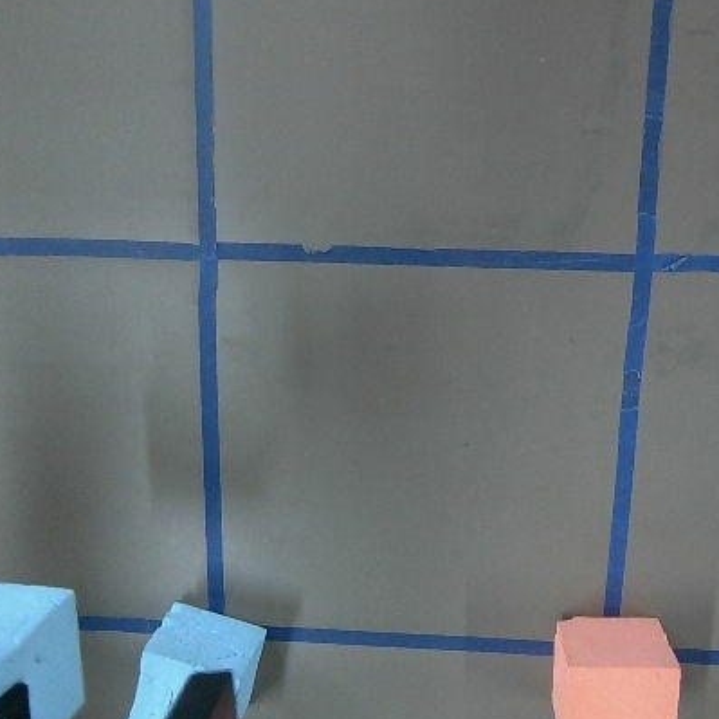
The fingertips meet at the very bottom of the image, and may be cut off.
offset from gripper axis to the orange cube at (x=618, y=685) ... 9.5 centimetres right; 14.2 centimetres down
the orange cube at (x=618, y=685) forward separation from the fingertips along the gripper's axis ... 29.0 centimetres
